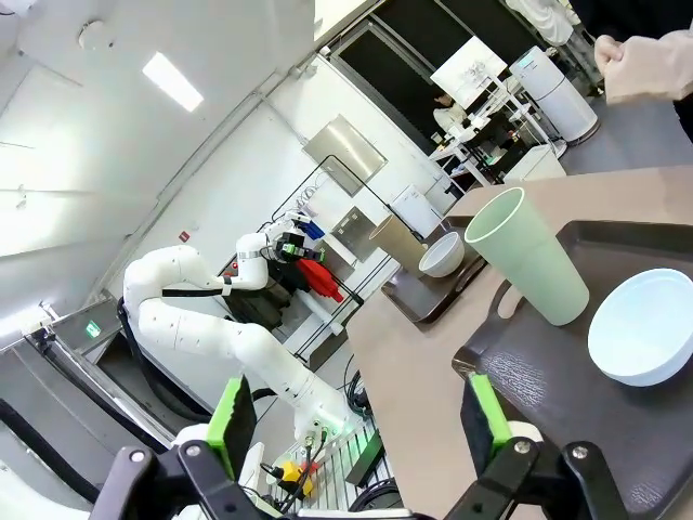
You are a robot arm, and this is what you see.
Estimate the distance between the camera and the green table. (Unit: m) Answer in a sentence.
No green table in view, so I can't say.

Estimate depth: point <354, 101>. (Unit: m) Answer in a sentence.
That's 4.36 m.

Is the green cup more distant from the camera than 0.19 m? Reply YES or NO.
YES

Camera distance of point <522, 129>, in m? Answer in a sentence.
I'd say 2.96 m.

